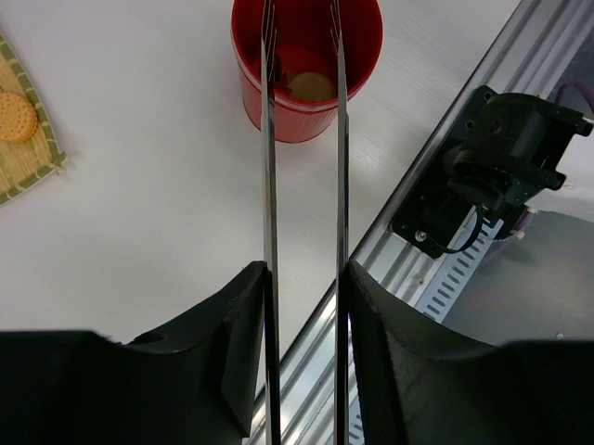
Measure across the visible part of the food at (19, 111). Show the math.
Real size ≈ 4.5 cm
Endpoints: (19, 95), (19, 142)
Size in pixels = 142 − 95 = 47 px
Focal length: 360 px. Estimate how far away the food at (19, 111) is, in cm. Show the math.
Distance = focal length × real size ÷ size in pixels = 360 × 4.5 ÷ 47 = 34.5 cm
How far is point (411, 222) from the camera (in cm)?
40.8
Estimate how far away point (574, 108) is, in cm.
43.4
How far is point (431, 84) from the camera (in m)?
0.414
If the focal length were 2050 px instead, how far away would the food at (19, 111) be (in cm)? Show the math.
Distance = focal length × real size ÷ size in pixels = 2050 × 4.5 ÷ 47 = 196.3 cm
